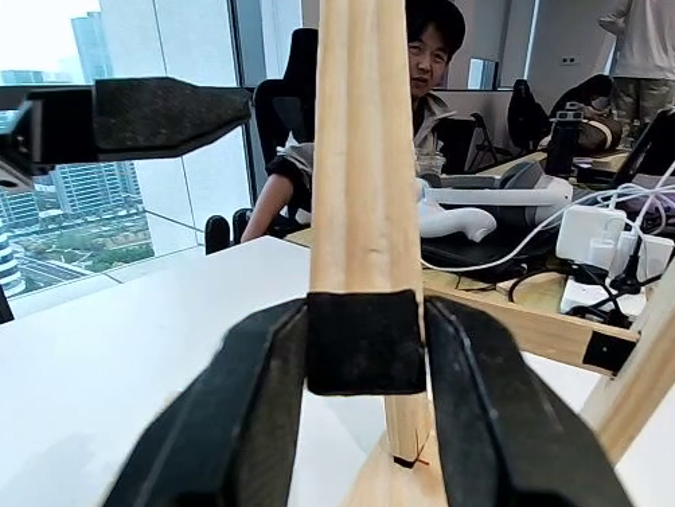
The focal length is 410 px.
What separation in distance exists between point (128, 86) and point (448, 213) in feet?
1.851

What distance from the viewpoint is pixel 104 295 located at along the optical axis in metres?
0.536

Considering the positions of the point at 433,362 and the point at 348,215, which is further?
the point at 348,215

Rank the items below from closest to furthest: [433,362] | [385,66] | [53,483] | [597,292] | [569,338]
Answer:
[433,362] < [385,66] < [569,338] < [53,483] < [597,292]

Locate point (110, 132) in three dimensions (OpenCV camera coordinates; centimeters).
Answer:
(-7.6, -4.0, 14.8)

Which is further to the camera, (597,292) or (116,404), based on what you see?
(597,292)

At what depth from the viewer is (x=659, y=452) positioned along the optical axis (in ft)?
0.933

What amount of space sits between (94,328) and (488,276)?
0.499 metres

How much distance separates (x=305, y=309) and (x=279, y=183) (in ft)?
3.606

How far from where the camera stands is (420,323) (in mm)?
98

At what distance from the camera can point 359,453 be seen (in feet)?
0.957

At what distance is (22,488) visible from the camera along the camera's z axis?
10.86 inches

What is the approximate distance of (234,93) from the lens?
147mm

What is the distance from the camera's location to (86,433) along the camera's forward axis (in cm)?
32.2

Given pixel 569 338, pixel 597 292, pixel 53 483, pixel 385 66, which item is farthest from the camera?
pixel 597 292

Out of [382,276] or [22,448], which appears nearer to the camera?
[382,276]

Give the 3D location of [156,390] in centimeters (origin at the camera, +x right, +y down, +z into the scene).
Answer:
(-15.9, 12.1, 36.6)

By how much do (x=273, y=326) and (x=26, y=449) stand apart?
0.340 metres

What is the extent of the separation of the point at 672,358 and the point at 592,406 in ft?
0.171

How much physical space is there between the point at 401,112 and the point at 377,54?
0.075 ft

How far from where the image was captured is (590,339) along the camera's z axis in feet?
0.654

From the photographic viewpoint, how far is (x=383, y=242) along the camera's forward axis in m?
0.110

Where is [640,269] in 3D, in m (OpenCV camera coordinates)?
(0.384, 0.020, 0.490)
